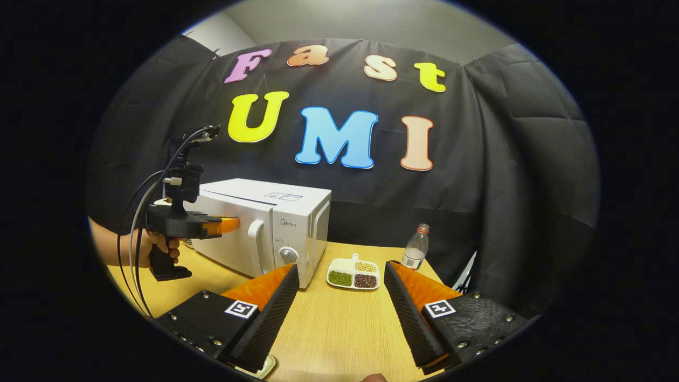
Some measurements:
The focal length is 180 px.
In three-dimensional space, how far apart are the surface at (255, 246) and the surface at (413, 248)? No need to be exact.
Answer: 387 millimetres
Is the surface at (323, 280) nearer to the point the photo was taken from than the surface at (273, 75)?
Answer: yes
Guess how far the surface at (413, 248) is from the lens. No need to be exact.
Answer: 406 millimetres
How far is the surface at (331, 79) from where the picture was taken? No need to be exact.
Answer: 698 millimetres
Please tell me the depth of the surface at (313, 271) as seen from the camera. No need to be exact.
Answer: 436 millimetres
